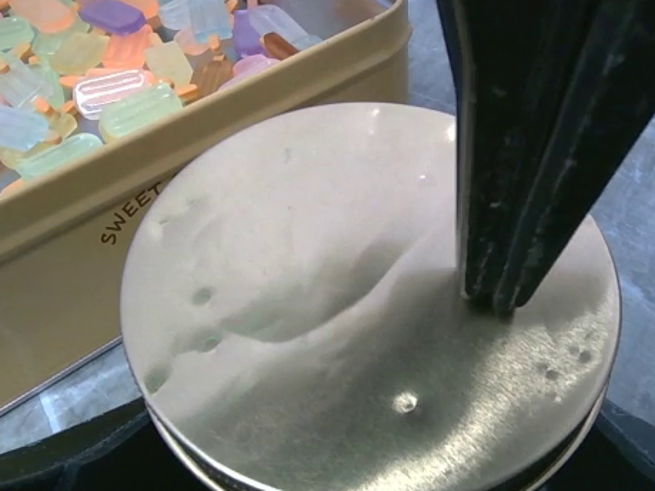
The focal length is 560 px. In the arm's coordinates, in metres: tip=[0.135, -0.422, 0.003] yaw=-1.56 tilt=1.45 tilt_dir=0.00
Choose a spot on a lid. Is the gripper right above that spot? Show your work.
Lid: pixel (310, 353)
Where the gripper would land: (389, 376)
Offset right in the image ≈ -0.010 m
Offset up in the image ≈ -0.027 m (measured parallel to the ground, though from here the point appears above the landing spot)
Image right, in the arm's axes = (cos(yaw), sin(yaw)) = (cos(-1.56), sin(-1.56)) = (0.011, -1.000)
Image up, in the arm's axes = (-sin(yaw), cos(yaw)) = (1.000, 0.011)
Move = offset right * image right + offset up * image up = -0.010 * (0.011, -1.000) + (-0.027) * (1.000, 0.011) = (-0.027, 0.010) m
Target = tip + move = (0.135, -0.422) + (-0.027, 0.010) = (0.108, -0.412) m
Length of the move = sqrt((-0.027)^2 + 0.010^2) = 0.029 m
Lined up (within 0.02 m)? 0.029 >= 0.02, so no
